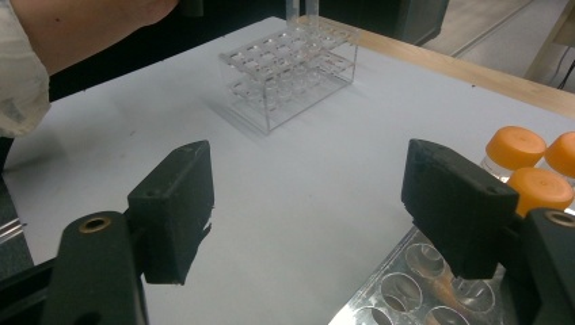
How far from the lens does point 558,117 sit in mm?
337

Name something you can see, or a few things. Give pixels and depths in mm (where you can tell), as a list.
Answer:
- acrylic rack (292,69)
- metal rack (399,290): 143 mm

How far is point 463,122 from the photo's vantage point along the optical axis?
0.338 meters

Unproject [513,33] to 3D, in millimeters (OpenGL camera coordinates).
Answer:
(1580, 905, -2045)

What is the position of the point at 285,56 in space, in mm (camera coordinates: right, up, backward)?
(-2, 119, -331)

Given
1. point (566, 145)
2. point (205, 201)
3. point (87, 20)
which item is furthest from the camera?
point (87, 20)

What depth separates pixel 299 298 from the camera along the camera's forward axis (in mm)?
213

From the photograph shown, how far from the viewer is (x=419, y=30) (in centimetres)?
168.9

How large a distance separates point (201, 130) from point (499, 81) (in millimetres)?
429

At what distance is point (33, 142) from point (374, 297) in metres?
0.416

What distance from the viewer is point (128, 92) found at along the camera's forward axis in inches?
16.57

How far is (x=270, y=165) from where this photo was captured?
30.7cm

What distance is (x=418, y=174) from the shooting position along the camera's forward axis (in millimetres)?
96

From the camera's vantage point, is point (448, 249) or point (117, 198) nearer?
point (448, 249)

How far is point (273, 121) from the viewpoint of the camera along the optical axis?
1.153 ft

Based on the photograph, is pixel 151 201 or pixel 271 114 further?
pixel 271 114

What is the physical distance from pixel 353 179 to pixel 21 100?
0.306 metres

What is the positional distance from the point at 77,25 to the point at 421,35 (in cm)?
188.0
